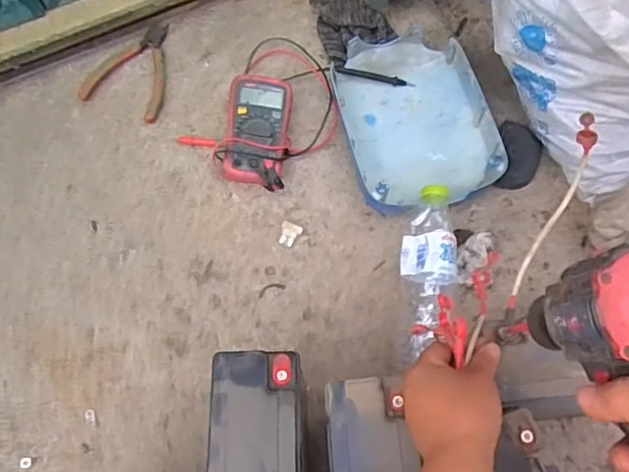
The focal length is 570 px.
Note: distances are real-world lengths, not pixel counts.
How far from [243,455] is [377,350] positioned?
0.24m

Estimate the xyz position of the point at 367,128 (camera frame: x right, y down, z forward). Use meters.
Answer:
(0.069, -0.141, 0.748)

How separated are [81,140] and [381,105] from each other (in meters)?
0.39

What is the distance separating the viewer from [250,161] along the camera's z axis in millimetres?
700

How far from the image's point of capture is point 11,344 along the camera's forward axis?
67.3 cm

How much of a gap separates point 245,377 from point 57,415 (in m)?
0.29

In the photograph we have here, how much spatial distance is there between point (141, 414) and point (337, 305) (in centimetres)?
25.0

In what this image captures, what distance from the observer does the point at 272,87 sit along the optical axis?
2.390 feet

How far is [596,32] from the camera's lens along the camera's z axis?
21.36 inches

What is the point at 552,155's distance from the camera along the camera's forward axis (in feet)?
2.37

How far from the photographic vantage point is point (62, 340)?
669mm

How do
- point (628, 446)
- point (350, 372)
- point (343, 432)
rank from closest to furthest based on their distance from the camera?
1. point (628, 446)
2. point (343, 432)
3. point (350, 372)

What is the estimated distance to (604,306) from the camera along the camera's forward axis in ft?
0.91

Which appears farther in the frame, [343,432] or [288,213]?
[288,213]

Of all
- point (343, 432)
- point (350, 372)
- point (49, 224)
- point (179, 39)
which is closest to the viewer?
point (343, 432)

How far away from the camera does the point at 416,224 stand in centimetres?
64.9

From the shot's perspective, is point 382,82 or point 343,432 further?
point 382,82

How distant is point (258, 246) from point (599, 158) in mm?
421

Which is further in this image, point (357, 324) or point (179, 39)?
point (179, 39)

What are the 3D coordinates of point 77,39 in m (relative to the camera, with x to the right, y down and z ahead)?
(-0.325, -0.271, 0.803)

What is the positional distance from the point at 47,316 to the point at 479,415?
0.52m

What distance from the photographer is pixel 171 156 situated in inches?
29.31

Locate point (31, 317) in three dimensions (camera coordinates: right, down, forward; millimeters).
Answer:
(-328, 94, 680)
